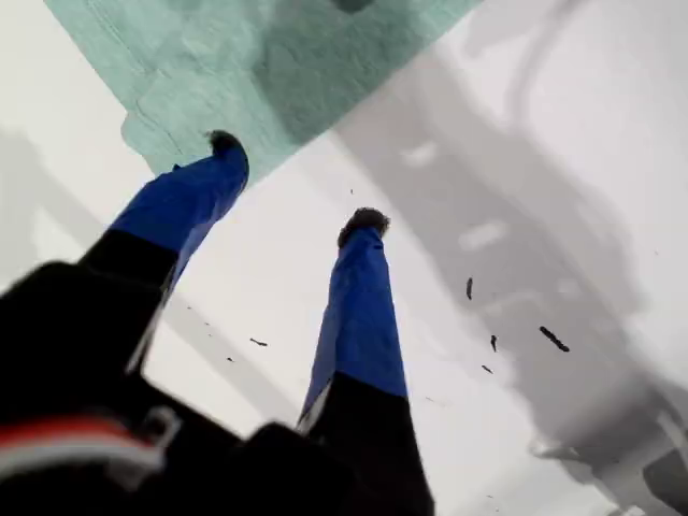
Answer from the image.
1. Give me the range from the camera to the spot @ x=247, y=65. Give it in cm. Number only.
19.0
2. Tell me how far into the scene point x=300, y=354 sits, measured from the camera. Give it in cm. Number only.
28.0
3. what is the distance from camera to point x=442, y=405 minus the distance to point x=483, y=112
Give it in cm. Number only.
9.1
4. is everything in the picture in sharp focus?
no, the closest parts are blurry
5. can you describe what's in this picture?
two blue-wrapped gripper fingers with dark tips reach over a white surface with small black marks, shadows and a piece of pale green material at the top.
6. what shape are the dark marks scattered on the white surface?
short thin streaks
